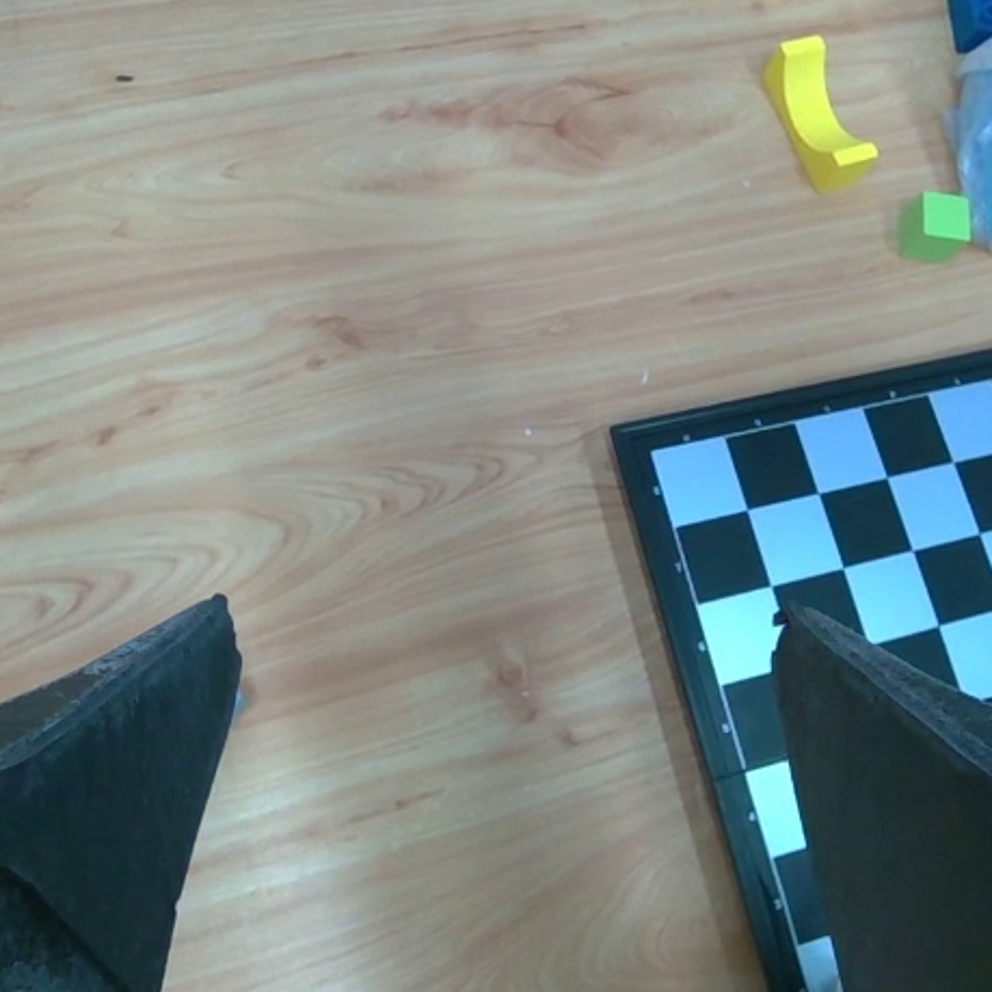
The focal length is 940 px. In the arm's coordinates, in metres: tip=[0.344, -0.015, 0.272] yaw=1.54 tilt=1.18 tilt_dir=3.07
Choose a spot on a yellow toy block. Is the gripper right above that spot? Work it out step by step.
Yellow toy block: at (837, 156)
Going straight down, the gripper lands at: (446, 723)
Offset right in the image ≈ 0.188 m
Offset up in the image ≈ 0.279 m
Image right, in the arm's axes = (cos(yaw), sin(yaw)) = (cos(1.54), sin(1.54)) = (0.031, 1.000)
Image up, in the arm's axes = (-sin(yaw), cos(yaw)) = (-1.000, 0.031)
Move = offset right × image right + offset up × image up = 0.188 × (0.031, 1.000) + 0.279 × (-1.000, 0.031) = (-0.273, 0.197) m
Goal = tip + move = (0.344, -0.015) + (-0.273, 0.197) = (0.071, 0.182) m
Distance to move = √((-0.273)² + 0.197²) = 0.337 m
Lined up (within 0.02 m)? 0.337 ≥ 0.02, so no
